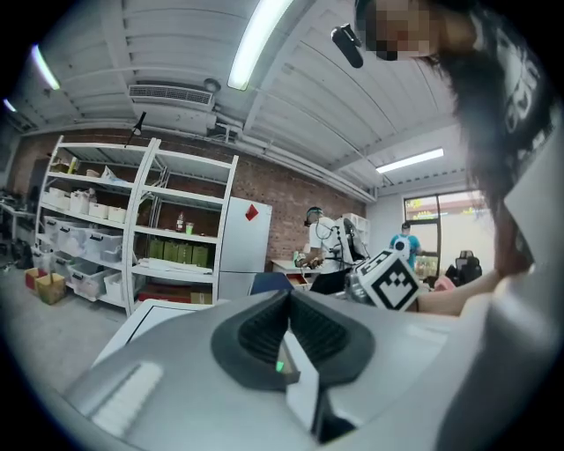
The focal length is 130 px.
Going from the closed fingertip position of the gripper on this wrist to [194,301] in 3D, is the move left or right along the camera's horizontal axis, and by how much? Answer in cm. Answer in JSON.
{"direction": "left", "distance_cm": 105.0}

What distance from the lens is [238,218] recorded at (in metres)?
1.435

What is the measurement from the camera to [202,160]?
122.6 cm

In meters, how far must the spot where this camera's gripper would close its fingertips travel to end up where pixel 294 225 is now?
2.405

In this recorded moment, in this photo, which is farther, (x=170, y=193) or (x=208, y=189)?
(x=208, y=189)

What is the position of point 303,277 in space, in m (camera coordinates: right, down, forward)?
(0.281, 0.755, 1.821)

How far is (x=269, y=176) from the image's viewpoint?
7.533 feet

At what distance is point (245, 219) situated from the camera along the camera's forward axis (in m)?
1.471

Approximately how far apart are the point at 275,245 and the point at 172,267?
1.555 meters

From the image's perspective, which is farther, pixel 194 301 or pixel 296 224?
pixel 296 224

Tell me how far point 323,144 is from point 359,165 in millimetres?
1008

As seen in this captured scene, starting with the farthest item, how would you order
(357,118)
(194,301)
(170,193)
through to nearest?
1. (357,118)
2. (194,301)
3. (170,193)

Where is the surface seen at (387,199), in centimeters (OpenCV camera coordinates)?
(293.7, -73.7, 319.8)

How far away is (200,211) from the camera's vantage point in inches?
68.97

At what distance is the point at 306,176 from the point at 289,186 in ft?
1.661

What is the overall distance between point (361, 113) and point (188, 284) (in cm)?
333.7

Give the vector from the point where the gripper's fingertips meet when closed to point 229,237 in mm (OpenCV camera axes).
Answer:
(-598, 78, 1273)

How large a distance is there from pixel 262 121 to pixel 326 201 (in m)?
2.057

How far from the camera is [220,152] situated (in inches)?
74.93

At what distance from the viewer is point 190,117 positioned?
4.255 feet

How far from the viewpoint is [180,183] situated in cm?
161.6

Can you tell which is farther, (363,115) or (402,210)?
(402,210)

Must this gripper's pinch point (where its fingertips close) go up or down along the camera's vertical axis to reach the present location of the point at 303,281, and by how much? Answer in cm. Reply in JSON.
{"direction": "down", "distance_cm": 73.1}

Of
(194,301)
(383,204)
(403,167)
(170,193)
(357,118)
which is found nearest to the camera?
(170,193)

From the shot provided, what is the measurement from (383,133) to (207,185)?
285.5 cm

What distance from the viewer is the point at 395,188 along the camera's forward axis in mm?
2903

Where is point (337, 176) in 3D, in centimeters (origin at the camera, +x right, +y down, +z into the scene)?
(110.0, -99.6, 251.5)
